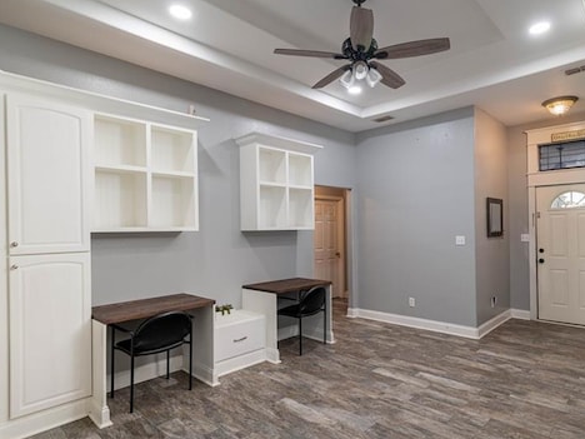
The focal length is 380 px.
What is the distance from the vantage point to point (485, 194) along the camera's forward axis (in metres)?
4.91

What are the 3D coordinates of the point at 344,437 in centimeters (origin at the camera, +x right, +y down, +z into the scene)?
(36, 146, 253)

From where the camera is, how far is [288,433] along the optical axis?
2.62 m

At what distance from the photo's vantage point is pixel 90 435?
8.97 feet

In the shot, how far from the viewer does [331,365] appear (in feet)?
12.6

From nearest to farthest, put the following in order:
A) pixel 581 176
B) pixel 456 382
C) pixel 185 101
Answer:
pixel 456 382, pixel 185 101, pixel 581 176

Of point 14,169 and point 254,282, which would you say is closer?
point 14,169

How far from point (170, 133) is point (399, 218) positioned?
3.25 meters

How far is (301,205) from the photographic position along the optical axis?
5.01m

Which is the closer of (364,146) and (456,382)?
(456,382)

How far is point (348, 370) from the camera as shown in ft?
12.1

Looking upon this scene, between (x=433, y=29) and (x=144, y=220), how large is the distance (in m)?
3.07

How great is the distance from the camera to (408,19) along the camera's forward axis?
125 inches

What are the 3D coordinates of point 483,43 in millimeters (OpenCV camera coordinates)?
(1814, -1670, 3481)

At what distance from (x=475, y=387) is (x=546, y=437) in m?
0.82

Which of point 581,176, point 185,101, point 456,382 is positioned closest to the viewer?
point 456,382

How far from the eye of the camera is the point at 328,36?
11.6ft

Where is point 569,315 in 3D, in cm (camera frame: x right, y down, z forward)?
(390, 135, 499)

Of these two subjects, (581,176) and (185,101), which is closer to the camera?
(185,101)

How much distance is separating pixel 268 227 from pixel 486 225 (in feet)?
9.60

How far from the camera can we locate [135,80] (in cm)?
373

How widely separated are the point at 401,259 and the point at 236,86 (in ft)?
10.4

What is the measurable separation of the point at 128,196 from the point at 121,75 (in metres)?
1.09
